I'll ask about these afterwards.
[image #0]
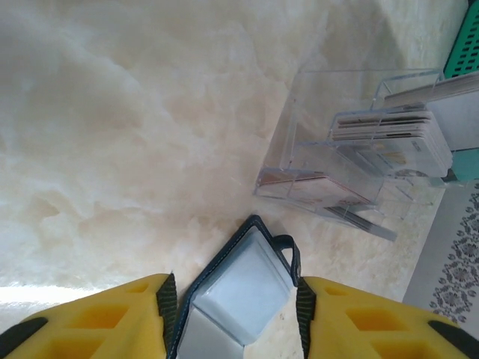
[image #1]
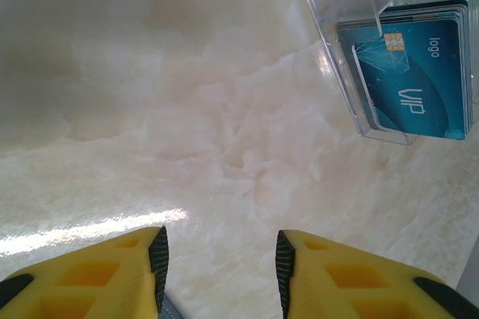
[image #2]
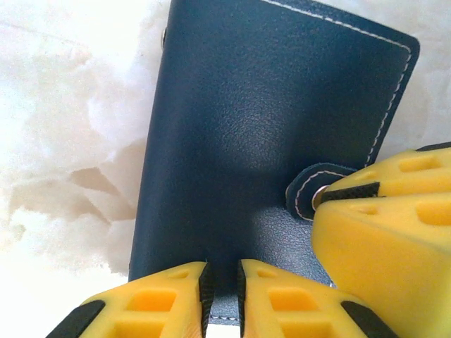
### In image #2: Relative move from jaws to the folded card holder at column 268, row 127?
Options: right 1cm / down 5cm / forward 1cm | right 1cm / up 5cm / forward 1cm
right 1cm / up 5cm / forward 1cm

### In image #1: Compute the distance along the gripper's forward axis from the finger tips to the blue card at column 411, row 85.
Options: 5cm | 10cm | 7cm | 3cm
10cm

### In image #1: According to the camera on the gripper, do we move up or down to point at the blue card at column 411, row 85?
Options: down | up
up

